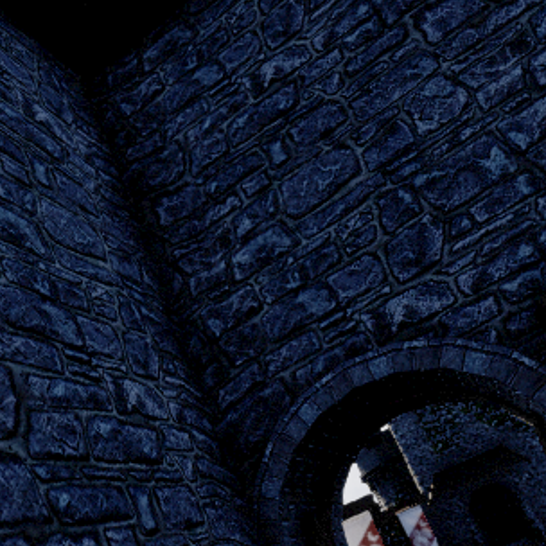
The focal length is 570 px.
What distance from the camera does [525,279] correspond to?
5384mm

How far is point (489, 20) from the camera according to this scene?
21.2 ft

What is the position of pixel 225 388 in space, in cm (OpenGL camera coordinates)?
(-54, -131, -620)

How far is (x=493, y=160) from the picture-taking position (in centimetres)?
591

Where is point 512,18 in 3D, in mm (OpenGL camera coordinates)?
(2334, 2416, -6352)

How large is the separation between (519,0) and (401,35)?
1.15 metres

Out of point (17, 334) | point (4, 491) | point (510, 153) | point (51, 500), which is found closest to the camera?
point (4, 491)

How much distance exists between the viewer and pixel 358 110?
6.73 m

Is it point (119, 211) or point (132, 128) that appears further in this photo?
point (132, 128)

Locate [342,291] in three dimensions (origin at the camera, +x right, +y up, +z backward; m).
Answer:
(0.69, -0.24, -6.05)

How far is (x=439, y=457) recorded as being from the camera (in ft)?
115

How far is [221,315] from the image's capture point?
6.59 metres

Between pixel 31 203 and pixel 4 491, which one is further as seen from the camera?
pixel 31 203

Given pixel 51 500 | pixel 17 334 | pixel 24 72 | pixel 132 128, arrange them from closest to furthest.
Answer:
pixel 51 500 → pixel 17 334 → pixel 24 72 → pixel 132 128

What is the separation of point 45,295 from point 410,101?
4226 millimetres

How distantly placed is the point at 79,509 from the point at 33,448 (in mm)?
511

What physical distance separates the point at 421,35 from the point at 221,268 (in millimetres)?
3247

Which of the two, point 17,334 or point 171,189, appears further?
point 171,189

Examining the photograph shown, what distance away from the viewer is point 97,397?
446cm

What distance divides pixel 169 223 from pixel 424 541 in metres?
22.6

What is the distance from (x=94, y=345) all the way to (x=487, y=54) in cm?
480

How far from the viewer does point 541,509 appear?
105 feet

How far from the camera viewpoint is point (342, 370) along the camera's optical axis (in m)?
5.70
